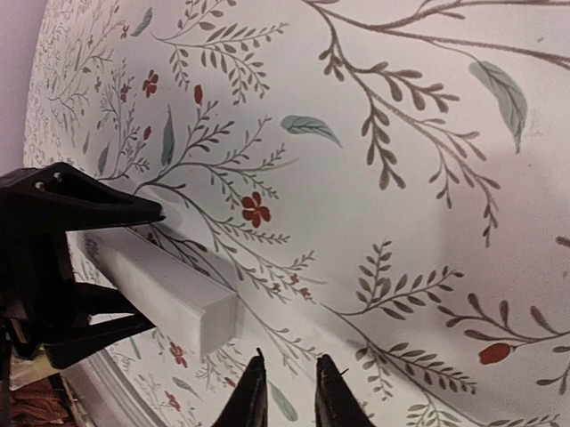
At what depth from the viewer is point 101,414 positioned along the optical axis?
396mm

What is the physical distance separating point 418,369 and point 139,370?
0.236 m

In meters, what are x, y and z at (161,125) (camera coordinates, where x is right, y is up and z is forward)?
(-0.067, 0.046, 0.150)

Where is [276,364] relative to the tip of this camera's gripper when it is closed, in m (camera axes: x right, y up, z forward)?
(-0.006, -0.016, 0.032)

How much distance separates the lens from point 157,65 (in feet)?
0.489

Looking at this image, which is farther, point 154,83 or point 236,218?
point 154,83

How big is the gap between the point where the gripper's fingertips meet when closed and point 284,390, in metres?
0.043

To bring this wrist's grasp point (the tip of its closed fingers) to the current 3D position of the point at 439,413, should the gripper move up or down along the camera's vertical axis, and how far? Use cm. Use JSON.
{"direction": "down", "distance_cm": 2.2}

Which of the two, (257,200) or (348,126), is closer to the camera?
(348,126)

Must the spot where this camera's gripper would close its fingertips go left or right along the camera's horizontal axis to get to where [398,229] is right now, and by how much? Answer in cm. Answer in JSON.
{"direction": "right", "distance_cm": 3.3}

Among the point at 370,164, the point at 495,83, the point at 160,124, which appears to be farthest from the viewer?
the point at 160,124

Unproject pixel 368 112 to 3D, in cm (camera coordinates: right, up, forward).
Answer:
(2.5, 3.1, 8.9)

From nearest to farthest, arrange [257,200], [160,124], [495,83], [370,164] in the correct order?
[495,83] → [370,164] → [257,200] → [160,124]

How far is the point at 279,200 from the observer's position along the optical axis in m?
0.113

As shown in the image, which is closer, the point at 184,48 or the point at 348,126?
the point at 348,126

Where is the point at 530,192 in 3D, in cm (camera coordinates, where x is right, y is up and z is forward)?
(6.7, 0.5, 6.5)

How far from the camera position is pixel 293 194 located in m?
0.109

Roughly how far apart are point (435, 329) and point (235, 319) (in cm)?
8.8

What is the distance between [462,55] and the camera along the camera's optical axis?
0.229 feet

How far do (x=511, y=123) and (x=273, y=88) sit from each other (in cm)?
8.2

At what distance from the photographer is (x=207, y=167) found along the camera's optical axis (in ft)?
0.436

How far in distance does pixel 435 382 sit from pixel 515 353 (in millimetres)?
29

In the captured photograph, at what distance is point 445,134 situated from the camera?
3.03 inches

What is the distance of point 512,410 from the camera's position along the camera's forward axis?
0.069 metres

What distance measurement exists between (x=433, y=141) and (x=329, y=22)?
5.4 cm

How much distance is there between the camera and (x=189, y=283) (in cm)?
13.0

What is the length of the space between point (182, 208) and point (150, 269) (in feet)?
0.112
